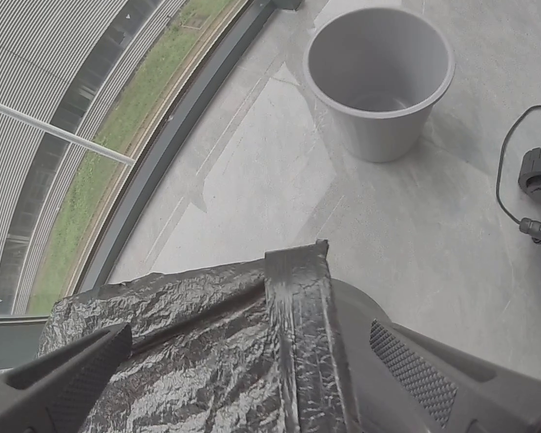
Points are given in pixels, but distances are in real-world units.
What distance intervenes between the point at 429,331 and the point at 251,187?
19.90 inches

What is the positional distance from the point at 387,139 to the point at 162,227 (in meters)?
0.630

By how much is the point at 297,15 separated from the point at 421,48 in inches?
19.66

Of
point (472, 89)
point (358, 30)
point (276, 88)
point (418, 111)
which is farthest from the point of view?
point (276, 88)

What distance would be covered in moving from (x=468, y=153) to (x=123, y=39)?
853 mm

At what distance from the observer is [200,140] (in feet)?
2.313

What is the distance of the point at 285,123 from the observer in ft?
2.016

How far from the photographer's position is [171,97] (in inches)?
27.06

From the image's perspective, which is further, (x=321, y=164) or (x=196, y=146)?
(x=196, y=146)

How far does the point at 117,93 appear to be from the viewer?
0.553 m

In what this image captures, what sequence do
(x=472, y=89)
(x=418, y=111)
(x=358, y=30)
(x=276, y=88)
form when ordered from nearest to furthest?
(x=418, y=111), (x=358, y=30), (x=472, y=89), (x=276, y=88)

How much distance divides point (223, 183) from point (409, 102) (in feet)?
1.617

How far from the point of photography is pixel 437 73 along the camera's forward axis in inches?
12.67

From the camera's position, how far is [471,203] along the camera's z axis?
1.442 feet

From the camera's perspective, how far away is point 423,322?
442 millimetres

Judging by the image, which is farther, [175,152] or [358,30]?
[175,152]

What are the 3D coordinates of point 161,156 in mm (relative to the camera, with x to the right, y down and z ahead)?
(-323, -177, 696)

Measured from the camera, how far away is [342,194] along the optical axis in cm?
54.1

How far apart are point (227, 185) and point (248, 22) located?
52.9 centimetres

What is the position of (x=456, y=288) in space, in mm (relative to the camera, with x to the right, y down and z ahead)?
(366, 145, 428)

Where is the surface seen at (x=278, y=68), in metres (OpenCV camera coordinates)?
(0.029, -0.419, 0.645)

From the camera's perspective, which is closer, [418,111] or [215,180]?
[418,111]

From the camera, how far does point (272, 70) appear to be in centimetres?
65.2
